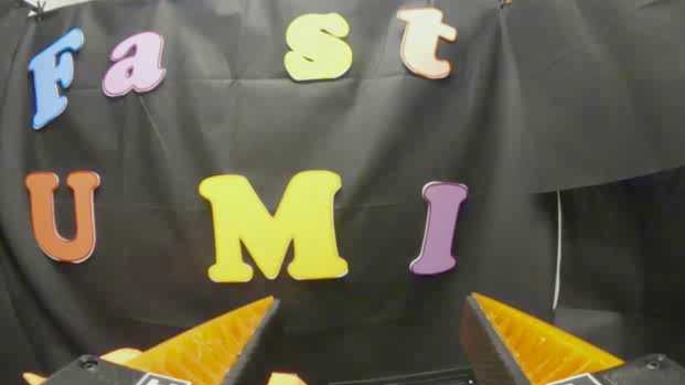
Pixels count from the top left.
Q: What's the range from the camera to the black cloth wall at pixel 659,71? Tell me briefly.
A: Roughly 448 mm from the viewpoint.
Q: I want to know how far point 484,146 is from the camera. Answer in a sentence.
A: It's 986 mm away.
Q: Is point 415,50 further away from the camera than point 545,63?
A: yes
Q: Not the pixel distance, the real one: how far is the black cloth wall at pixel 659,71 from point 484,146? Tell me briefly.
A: Roughly 586 mm in a straight line.
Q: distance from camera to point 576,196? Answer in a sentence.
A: It's about 852 mm away.
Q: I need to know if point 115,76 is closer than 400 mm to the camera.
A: no
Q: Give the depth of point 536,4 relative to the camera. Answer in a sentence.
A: Point 536,4 sits about 822 mm away.
